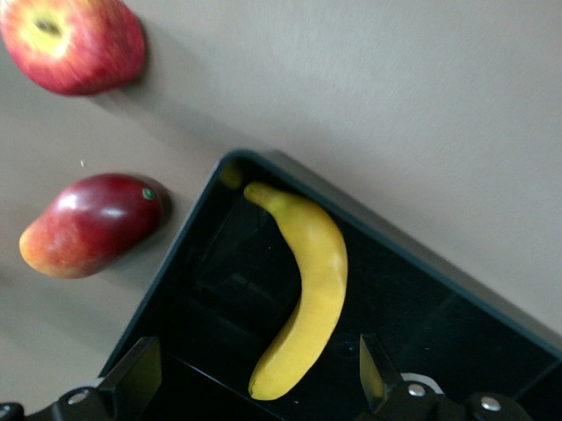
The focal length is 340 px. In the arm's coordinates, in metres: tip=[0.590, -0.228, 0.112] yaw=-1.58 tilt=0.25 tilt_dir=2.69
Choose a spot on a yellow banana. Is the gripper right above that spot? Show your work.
Yellow banana: pixel (307, 290)
Going straight down, the gripper lands at: (286, 246)
Error right in the image ≈ 0.019 m
Error up in the image ≈ -0.012 m
Image right, in the arm's axes = (cos(yaw), sin(yaw)) = (cos(-1.58), sin(-1.58)) = (-0.009, -1.000)
Image up, in the arm's axes = (-sin(yaw), cos(yaw)) = (1.000, -0.009)
Move = error right * image right + error up * image up = 0.019 * (-0.009, -1.000) + (-0.012) * (1.000, -0.009) = (-0.012, -0.019) m
Goal = tip + move = (0.590, -0.228) + (-0.012, -0.019) = (0.578, -0.247) m
Distance to move = sqrt((-0.012)^2 + (-0.019)^2) = 0.022 m
Lined up (within 0.02 m)? 0.022 >= 0.02, so no
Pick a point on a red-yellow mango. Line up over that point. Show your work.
Red-yellow mango: pixel (92, 224)
Going straight down, the gripper lands at: (286, 246)
Error right in the image ≈ -0.126 m
Error up in the image ≈ 0.035 m
Image right, in the arm's axes = (cos(yaw), sin(yaw)) = (cos(-1.58), sin(-1.58)) = (-0.009, -1.000)
Image up, in the arm's axes = (-sin(yaw), cos(yaw)) = (1.000, -0.009)
Move = error right * image right + error up * image up = -0.126 * (-0.009, -1.000) + 0.035 * (1.000, -0.009) = (0.036, 0.126) m
Goal = tip + move = (0.590, -0.228) + (0.036, 0.126) = (0.626, -0.102) m
Distance to move = sqrt(0.036^2 + 0.126^2) = 0.131 m
Already lined up (within 0.02 m)? 0.131 >= 0.02, so no
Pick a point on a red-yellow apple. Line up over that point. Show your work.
Red-yellow apple: pixel (75, 45)
Going straight down, the gripper lands at: (286, 246)
Error right in the image ≈ -0.116 m
Error up in the image ≈ 0.145 m
Image right, in the arm's axes = (cos(yaw), sin(yaw)) = (cos(-1.58), sin(-1.58)) = (-0.009, -1.000)
Image up, in the arm's axes = (-sin(yaw), cos(yaw)) = (1.000, -0.009)
Move = error right * image right + error up * image up = -0.116 * (-0.009, -1.000) + 0.145 * (1.000, -0.009) = (0.146, 0.115) m
Goal = tip + move = (0.590, -0.228) + (0.146, 0.115) = (0.736, -0.113) m
Distance to move = sqrt(0.146^2 + 0.115^2) = 0.186 m
Already lined up (within 0.02 m)? 0.186 >= 0.02, so no
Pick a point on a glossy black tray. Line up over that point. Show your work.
Glossy black tray: pixel (439, 307)
Going straight down, the gripper lands at: (286, 246)
Error right in the image ≈ 0.124 m
Error up in the image ≈ -0.052 m
Image right, in the arm's axes = (cos(yaw), sin(yaw)) = (cos(-1.58), sin(-1.58)) = (-0.009, -1.000)
Image up, in the arm's axes = (-sin(yaw), cos(yaw)) = (1.000, -0.009)
Move = error right * image right + error up * image up = 0.124 * (-0.009, -1.000) + (-0.052) * (1.000, -0.009) = (-0.053, -0.124) m
Goal = tip + move = (0.590, -0.228) + (-0.053, -0.124) = (0.537, -0.352) m
Distance to move = sqrt((-0.053)^2 + (-0.124)^2) = 0.135 m
Already lined up (within 0.02 m)? 0.135 >= 0.02, so no
